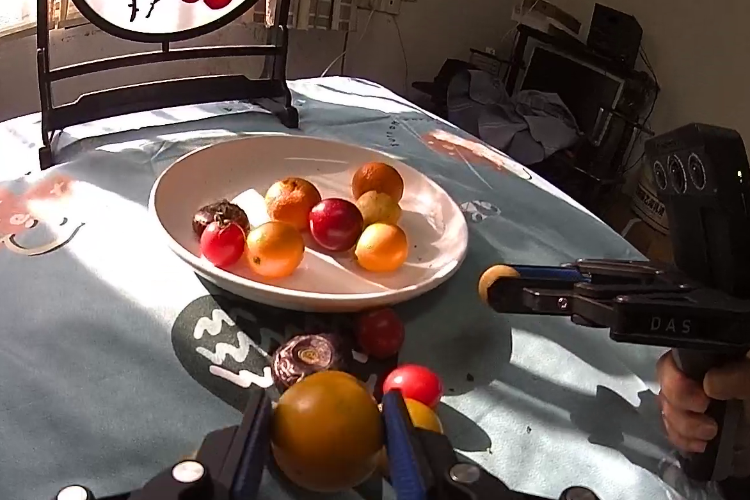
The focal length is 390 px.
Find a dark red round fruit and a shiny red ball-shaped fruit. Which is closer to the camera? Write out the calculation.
Dark red round fruit: pixel (380, 331), depth ≈ 22.5 cm
Shiny red ball-shaped fruit: pixel (413, 383), depth ≈ 19.6 cm
Compare the depths: 19.6 < 22.5
Answer: shiny red ball-shaped fruit
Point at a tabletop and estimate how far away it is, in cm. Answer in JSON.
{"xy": [4, 392], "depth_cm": 16.6}
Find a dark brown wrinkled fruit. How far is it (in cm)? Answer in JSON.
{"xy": [306, 357], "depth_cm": 20.5}
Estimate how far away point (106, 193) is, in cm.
32.4
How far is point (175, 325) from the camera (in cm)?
22.8
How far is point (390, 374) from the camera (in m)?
0.206
